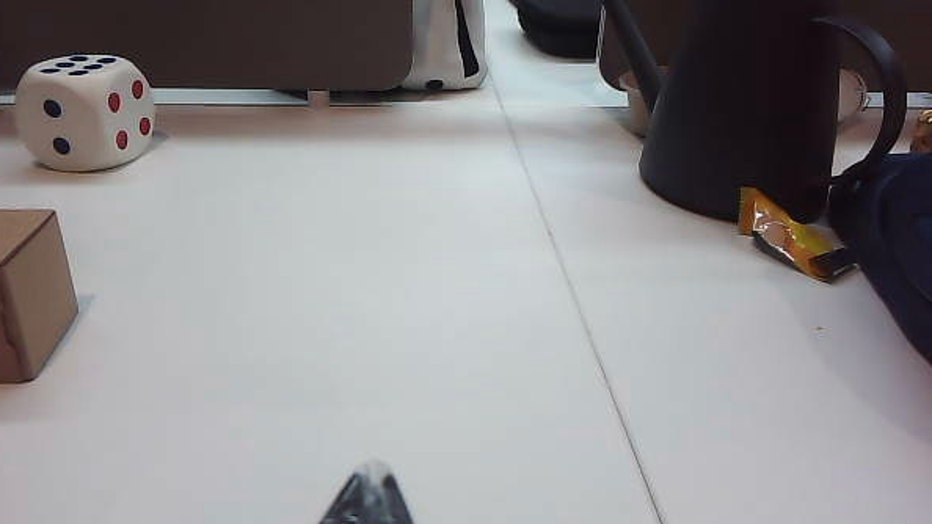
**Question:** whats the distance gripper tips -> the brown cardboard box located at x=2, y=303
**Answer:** Around 31.8 centimeters to the brown cardboard box.

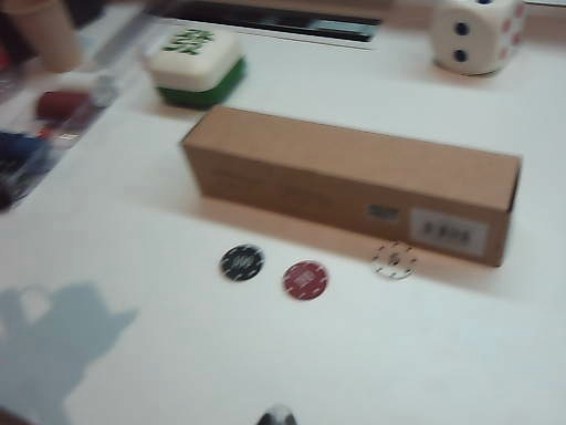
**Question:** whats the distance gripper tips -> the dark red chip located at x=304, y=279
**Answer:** Around 32.9 centimeters to the dark red chip located at x=304, y=279.

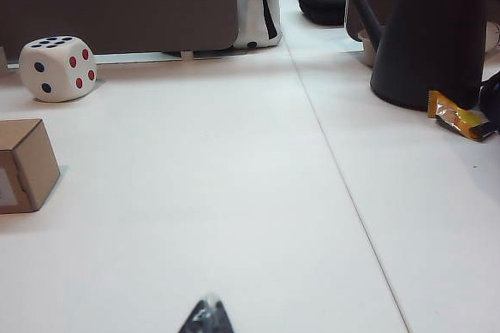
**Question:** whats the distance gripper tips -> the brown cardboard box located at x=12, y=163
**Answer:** Around 31.1 centimeters to the brown cardboard box.

